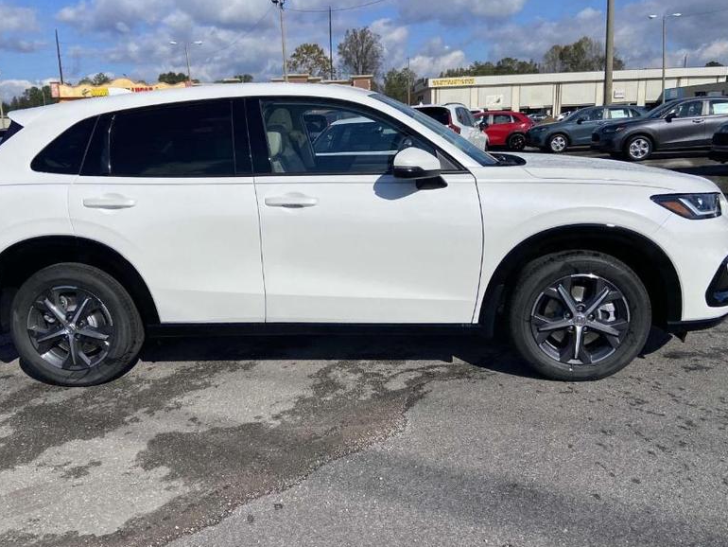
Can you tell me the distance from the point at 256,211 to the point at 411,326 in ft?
3.81

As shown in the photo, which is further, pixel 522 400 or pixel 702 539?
pixel 522 400

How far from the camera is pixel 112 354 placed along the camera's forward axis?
4.08 meters

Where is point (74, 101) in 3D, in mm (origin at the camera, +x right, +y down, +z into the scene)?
(-1906, -1129, 4138)

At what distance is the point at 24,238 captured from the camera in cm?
387

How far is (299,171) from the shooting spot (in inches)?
152

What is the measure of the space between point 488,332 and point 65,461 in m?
2.48

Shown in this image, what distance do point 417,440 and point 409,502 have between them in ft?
1.83

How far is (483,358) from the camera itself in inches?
176

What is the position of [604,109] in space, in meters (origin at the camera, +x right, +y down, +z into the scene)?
(8.29, -5.66, 22.37)

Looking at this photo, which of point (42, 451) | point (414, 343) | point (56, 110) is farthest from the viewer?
point (414, 343)

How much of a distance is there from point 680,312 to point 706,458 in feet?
3.21

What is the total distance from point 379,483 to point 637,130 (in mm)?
16315

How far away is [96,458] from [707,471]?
9.76 feet

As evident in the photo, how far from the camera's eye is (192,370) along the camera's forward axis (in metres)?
4.43

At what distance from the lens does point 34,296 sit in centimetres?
400

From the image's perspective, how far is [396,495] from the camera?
2906mm

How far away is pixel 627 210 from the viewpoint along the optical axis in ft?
12.2

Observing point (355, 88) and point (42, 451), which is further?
point (355, 88)

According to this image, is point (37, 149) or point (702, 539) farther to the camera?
point (37, 149)

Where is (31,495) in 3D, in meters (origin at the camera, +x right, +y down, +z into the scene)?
(-1.57, 1.04, 2.98)

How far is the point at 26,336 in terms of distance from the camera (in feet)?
13.4

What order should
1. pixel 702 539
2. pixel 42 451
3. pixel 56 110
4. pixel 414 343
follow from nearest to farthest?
pixel 702 539, pixel 42 451, pixel 56 110, pixel 414 343
